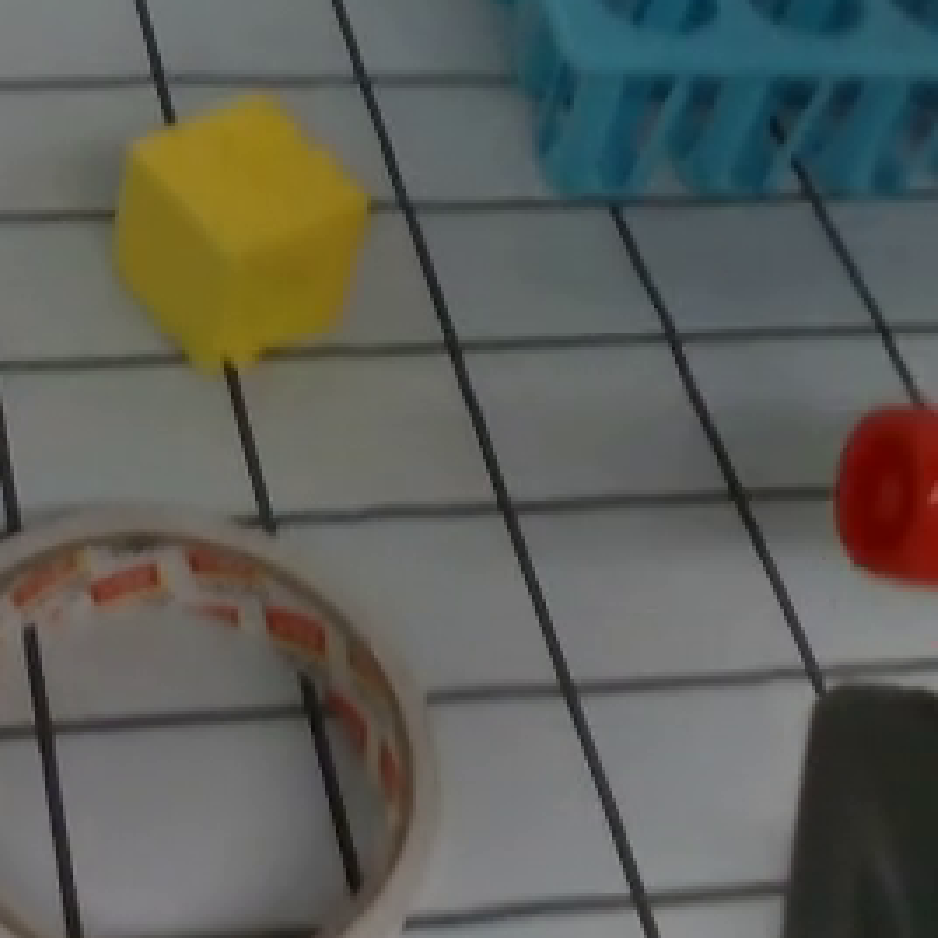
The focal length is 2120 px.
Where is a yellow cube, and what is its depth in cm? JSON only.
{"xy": [236, 222], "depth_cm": 41.5}
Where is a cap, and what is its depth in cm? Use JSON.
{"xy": [936, 488], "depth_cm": 38.5}
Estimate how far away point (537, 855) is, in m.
0.37
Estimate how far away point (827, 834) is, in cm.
11.0
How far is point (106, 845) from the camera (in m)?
0.36
